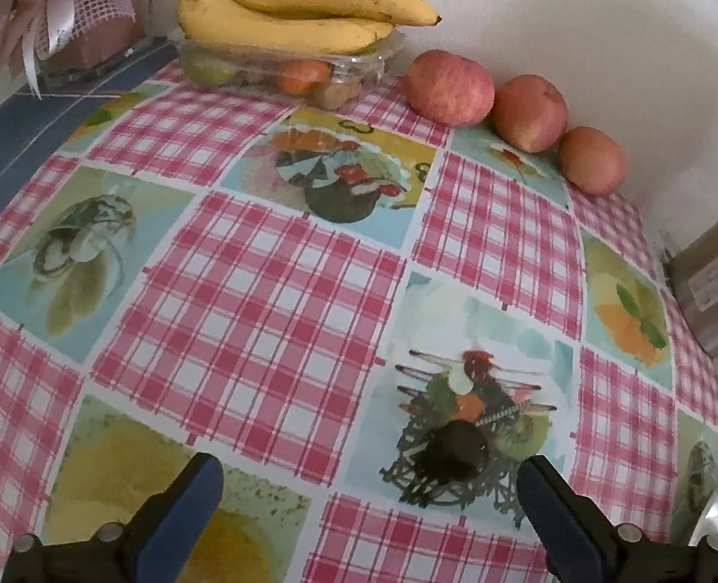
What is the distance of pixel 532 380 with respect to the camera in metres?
0.173

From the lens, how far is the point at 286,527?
116mm

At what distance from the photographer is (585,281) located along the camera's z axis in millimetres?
222

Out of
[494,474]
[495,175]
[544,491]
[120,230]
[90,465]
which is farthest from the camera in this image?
[495,175]

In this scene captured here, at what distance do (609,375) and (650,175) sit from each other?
11.20 inches

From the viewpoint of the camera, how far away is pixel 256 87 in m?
0.259

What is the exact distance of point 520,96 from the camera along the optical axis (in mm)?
265

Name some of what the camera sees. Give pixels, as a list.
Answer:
- clear fruit tray (292, 67)

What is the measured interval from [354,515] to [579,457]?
0.129 m

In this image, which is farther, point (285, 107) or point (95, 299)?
point (285, 107)

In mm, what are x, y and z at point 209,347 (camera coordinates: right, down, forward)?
(-66, 23, 148)

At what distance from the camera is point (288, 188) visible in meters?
0.203

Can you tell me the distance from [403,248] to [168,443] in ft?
0.502

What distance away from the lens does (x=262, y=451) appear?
130 mm

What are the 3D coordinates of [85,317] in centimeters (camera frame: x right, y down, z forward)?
(-13.6, 0.6, 14.0)

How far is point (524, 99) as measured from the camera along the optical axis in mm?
263

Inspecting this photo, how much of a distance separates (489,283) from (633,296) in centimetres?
15.3
